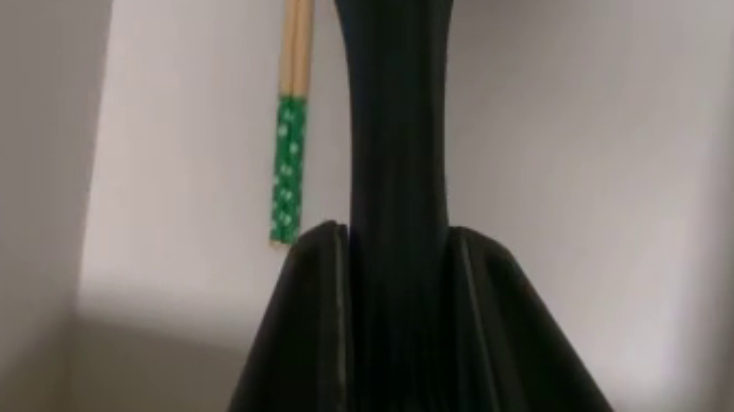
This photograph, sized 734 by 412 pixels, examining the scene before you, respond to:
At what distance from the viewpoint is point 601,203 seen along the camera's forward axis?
32.6 centimetres

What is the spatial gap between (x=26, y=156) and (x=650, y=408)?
306 mm

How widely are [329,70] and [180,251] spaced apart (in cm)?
12.0

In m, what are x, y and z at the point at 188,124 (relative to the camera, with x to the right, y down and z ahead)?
(-0.092, -0.042, 0.366)

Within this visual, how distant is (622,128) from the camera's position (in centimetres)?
32.6

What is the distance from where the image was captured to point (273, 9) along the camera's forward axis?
1.185 feet

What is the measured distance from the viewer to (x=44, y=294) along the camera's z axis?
13.62 inches

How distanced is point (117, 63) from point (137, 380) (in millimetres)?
166

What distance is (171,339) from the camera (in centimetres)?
36.2

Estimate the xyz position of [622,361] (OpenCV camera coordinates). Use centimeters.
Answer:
(11.5, 7.1, 31.7)

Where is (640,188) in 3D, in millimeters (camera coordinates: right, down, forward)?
(122, -7, 323)

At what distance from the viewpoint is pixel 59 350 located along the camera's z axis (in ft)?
1.176

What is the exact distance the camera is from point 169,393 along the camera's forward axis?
35.9 centimetres

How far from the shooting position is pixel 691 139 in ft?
1.046

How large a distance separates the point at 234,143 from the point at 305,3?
7.7 cm

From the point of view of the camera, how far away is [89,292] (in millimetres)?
371

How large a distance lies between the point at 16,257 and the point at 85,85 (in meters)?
0.094

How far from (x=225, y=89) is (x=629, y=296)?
220 mm
